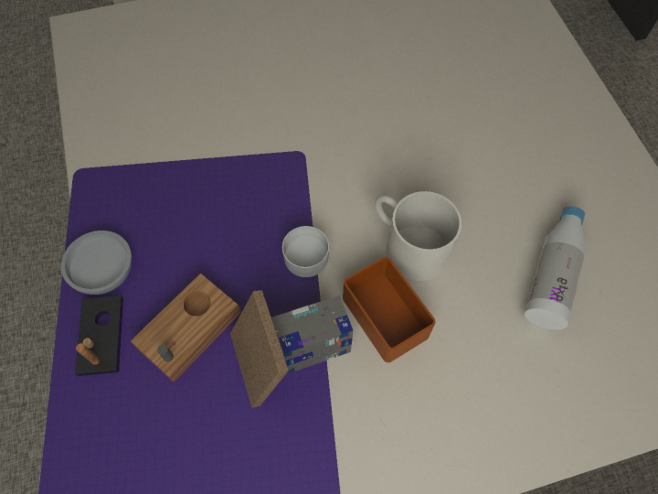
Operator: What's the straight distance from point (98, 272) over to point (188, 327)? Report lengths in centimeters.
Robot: Around 16 centimeters
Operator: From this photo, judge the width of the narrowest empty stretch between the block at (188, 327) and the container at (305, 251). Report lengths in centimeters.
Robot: Around 9 centimeters
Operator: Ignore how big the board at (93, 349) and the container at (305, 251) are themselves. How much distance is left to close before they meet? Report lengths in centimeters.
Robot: Around 22 centimeters
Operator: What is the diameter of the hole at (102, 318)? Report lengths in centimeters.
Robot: Around 2 centimeters
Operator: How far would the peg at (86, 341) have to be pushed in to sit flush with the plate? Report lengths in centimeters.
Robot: Around 1 centimeter
